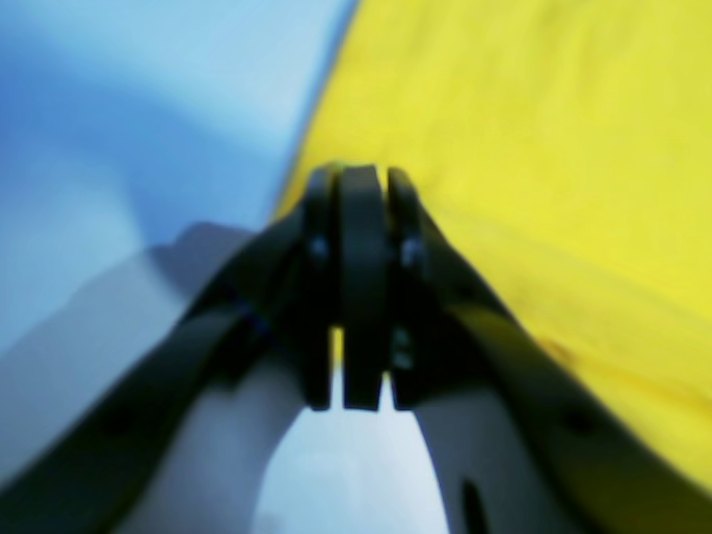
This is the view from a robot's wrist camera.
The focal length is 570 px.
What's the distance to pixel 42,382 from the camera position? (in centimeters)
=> About 16.6 cm
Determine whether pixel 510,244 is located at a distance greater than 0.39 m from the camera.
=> No
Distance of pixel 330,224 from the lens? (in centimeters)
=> About 10.0 cm
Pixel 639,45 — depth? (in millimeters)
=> About 226 mm
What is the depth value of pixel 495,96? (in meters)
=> About 0.207 m
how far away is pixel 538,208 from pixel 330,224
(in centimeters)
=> About 13.8 cm
